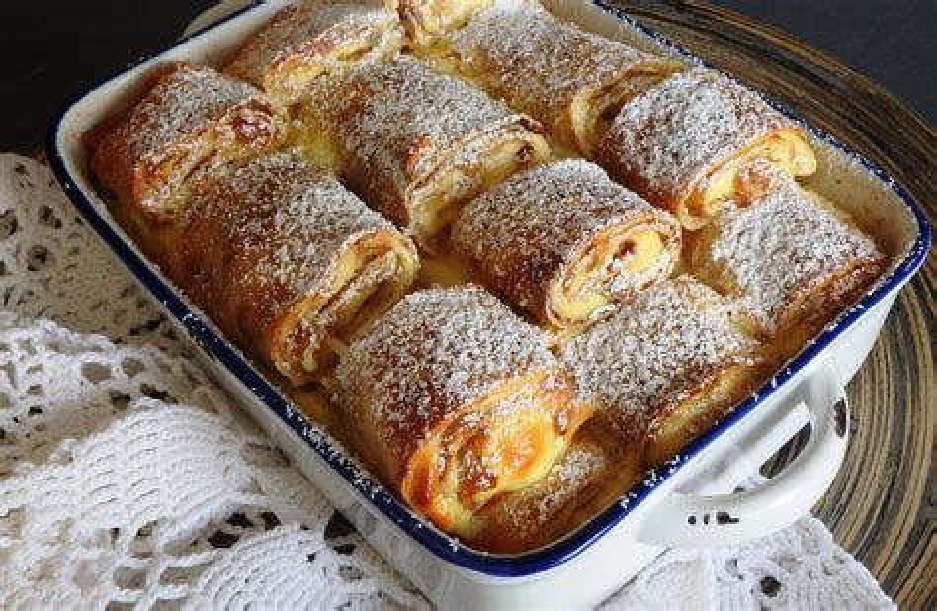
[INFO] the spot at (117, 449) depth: 64.0 cm
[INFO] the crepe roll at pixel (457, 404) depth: 60.5 cm
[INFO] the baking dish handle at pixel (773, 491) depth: 59.2 cm
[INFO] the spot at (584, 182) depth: 67.4 cm
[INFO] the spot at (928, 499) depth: 67.8 cm
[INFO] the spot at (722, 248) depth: 67.9 cm
